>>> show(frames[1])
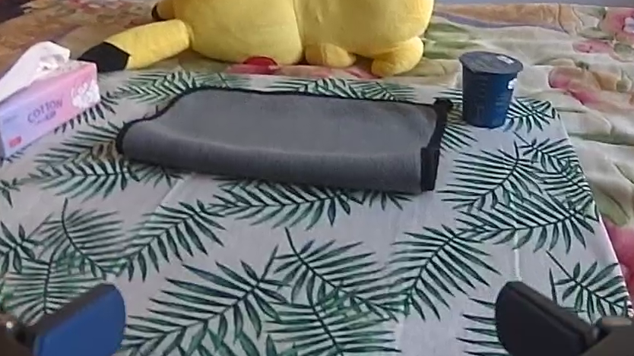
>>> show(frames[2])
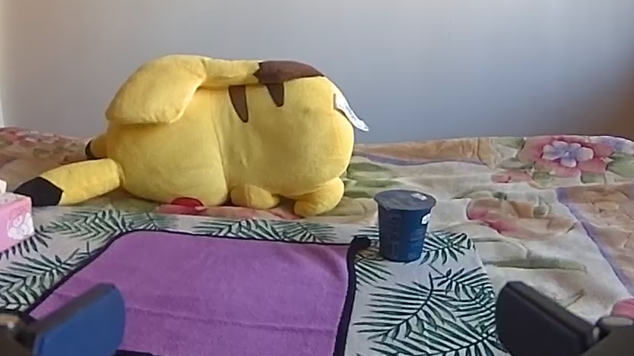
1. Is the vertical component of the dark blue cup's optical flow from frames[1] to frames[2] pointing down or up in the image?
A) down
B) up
A)
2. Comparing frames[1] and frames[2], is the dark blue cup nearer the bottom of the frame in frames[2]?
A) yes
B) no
A)
